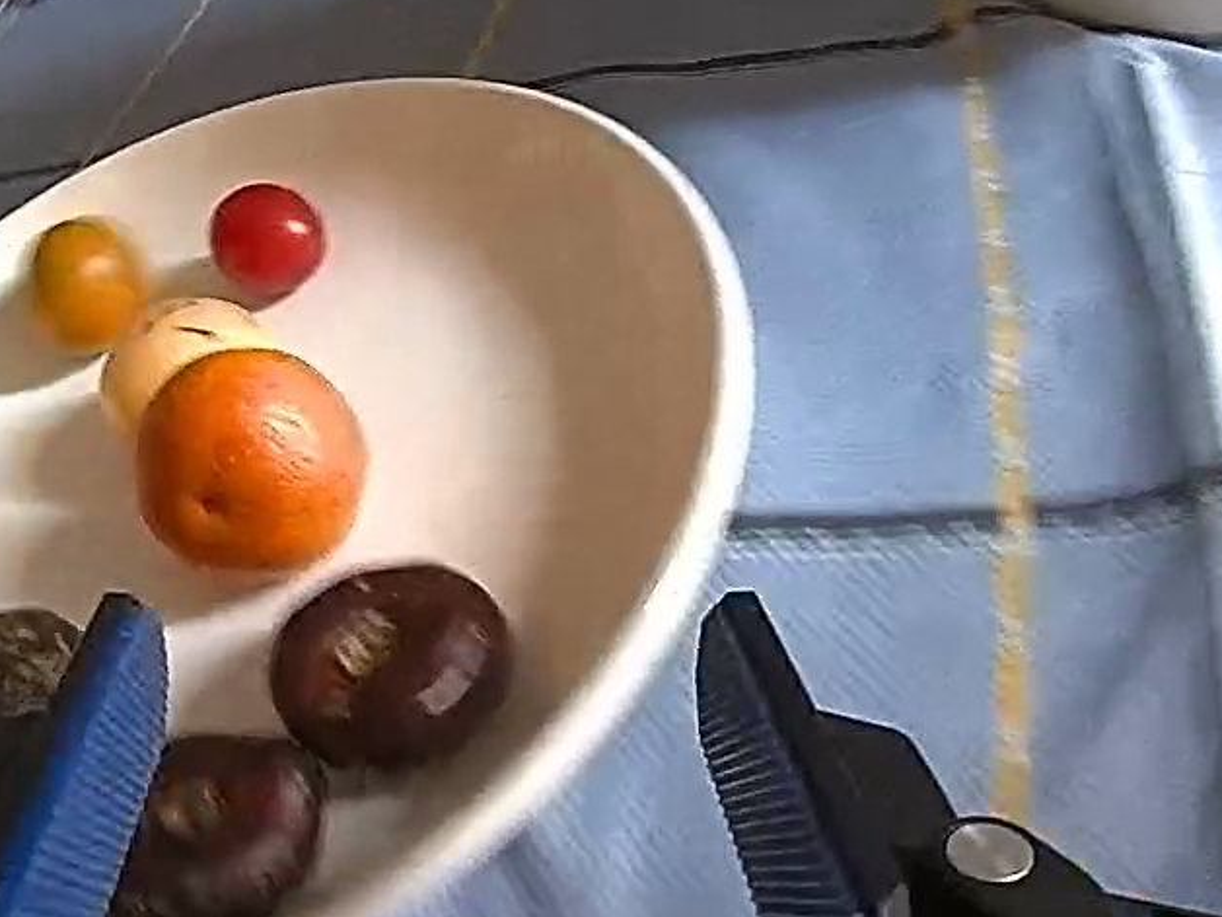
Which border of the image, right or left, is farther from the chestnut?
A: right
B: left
A: right
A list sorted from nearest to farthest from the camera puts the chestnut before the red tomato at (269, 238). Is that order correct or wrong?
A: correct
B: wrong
A: correct
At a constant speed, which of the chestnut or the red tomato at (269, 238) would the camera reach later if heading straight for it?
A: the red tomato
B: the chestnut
A: the red tomato
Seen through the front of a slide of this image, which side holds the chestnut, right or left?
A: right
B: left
B: left
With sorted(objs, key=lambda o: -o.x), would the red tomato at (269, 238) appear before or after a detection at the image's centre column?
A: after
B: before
A: after
